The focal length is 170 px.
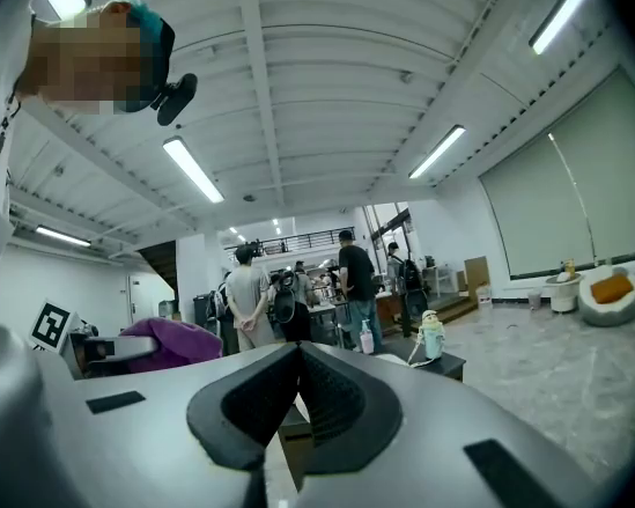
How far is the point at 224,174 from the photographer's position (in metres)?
2.111

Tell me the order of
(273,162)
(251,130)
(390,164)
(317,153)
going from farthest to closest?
(390,164) > (317,153) > (273,162) > (251,130)

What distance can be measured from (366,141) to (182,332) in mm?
2680

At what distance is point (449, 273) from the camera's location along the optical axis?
3793 millimetres

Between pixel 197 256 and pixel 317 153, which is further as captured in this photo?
pixel 197 256

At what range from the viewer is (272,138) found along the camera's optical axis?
61.66 inches

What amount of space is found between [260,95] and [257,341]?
2389 mm

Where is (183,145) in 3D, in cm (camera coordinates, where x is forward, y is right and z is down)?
(113.8, -115.7, -97.8)

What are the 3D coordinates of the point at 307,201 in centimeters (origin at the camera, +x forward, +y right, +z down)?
(338.4, -19.6, -103.2)

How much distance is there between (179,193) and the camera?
215.0 centimetres

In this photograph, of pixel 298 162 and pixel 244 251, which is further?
pixel 298 162

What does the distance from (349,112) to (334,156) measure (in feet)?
2.444

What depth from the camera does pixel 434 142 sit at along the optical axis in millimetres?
2230

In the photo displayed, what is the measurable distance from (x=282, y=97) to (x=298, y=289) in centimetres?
230.2

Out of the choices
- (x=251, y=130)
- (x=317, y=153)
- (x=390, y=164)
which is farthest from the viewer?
(x=390, y=164)

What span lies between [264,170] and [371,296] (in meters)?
2.219

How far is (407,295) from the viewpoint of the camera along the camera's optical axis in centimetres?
221.0

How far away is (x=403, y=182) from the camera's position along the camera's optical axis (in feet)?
11.236

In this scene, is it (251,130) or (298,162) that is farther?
(298,162)

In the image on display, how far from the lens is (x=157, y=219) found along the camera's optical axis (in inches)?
99.36

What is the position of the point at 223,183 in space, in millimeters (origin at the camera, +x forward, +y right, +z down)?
(2296, -1382, -1071)

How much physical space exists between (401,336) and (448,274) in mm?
2204

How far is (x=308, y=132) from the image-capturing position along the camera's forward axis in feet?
5.936
